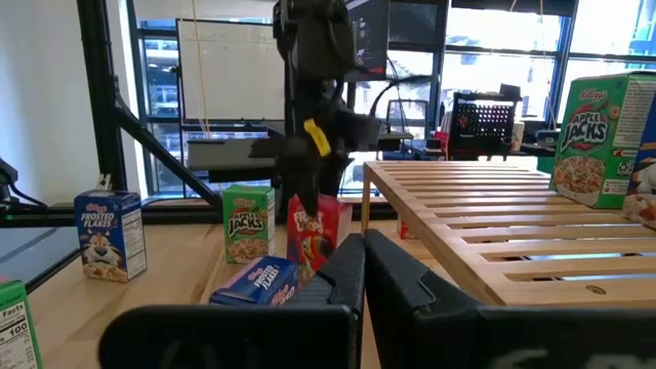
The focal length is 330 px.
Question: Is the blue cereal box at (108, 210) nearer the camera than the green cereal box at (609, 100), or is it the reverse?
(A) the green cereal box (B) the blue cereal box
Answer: (A)

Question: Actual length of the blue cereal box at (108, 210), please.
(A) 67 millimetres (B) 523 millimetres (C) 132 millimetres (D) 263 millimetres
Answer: (C)

